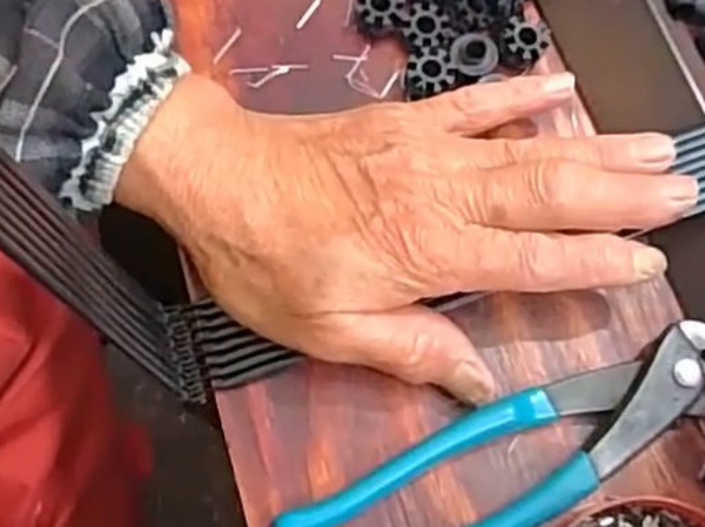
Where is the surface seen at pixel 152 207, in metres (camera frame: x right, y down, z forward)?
(-0.065, -0.018, 0.283)

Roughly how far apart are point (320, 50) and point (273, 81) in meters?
0.023

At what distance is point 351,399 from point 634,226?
0.113 meters

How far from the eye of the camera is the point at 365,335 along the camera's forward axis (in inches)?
10.93

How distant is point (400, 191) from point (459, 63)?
0.086m

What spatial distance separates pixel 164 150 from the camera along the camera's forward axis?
0.275 metres

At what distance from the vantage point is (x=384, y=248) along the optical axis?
273 mm

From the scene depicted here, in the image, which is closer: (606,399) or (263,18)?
(606,399)

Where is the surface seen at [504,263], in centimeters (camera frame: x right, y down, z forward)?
(4.9, 0.0, 28.3)

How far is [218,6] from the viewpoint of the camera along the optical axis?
13.88 inches

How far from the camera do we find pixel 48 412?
1.788ft

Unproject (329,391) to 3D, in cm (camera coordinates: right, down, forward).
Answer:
(-0.8, 4.5, 30.3)

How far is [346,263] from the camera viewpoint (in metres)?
0.272

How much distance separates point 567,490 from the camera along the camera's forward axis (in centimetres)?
28.4

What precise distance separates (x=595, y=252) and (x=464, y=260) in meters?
0.046

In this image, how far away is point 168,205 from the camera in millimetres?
280

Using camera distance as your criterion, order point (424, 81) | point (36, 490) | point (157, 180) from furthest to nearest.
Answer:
point (36, 490), point (424, 81), point (157, 180)

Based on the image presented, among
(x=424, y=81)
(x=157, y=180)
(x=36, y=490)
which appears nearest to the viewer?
(x=157, y=180)

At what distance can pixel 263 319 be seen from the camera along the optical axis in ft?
0.931

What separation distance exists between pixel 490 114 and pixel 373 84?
0.180 ft

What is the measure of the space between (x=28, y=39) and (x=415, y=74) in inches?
5.84

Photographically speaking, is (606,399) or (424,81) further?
(424,81)

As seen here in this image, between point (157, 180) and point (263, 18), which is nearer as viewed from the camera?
point (157, 180)
